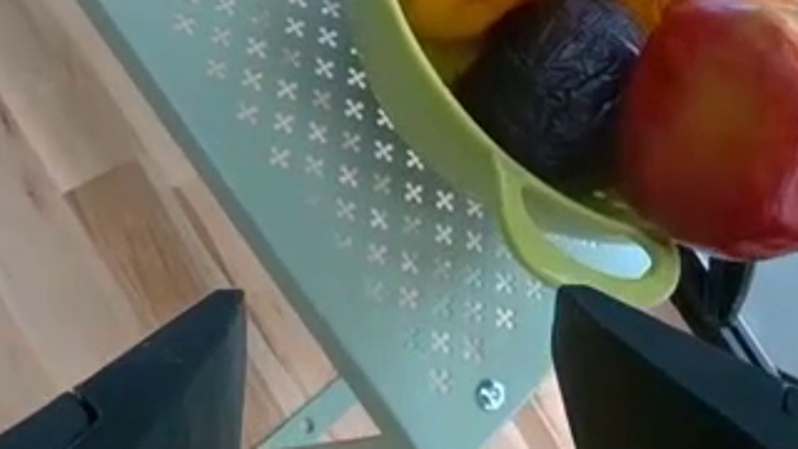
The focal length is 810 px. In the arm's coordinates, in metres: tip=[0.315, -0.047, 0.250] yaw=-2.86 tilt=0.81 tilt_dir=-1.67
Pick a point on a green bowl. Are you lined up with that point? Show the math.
Green bowl: pixel (534, 210)
Spot straight below the gripper: (133, 434)
Gap right in the picture ≈ 0.058 m
Gap up in the picture ≈ 0.039 m
Picture right, in the arm's axes = (cos(yaw), sin(yaw)) = (cos(-2.86), sin(-2.86)) = (-0.961, -0.278)
Picture up, in the arm's axes = (-sin(yaw), cos(yaw)) = (0.278, -0.961)
Move = gap right × picture right + gap up × picture up = 0.058 × (-0.961, -0.278) + 0.039 × (0.278, -0.961) = (-0.045, -0.054) m
New position = tip + move = (0.315, -0.047) + (-0.045, -0.054) = (0.270, -0.101) m
Distance to move = √((-0.045)² + (-0.054)²) = 0.070 m
Lined up (within 0.02 m)? 0.070 ≥ 0.02, so no
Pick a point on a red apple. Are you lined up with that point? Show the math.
Red apple: pixel (766, 106)
Spot straight below the gripper: (133, 434)
Gap right in the picture ≈ 0.087 m
Gap up in the picture ≈ 0.052 m
Picture right, in the arm's axes = (cos(yaw), sin(yaw)) = (cos(-2.86), sin(-2.86)) = (-0.961, -0.278)
Picture up, in the arm's axes = (-sin(yaw), cos(yaw)) = (0.278, -0.961)
Move = gap right × picture right + gap up × picture up = 0.087 × (-0.961, -0.278) + 0.052 × (0.278, -0.961) = (-0.069, -0.074) m
New position = tip + move = (0.315, -0.047) + (-0.069, -0.074) = (0.246, -0.121) m
Distance to move = √((-0.069)² + (-0.074)²) = 0.101 m
Lined up (within 0.02 m)? 0.101 ≥ 0.02, so no
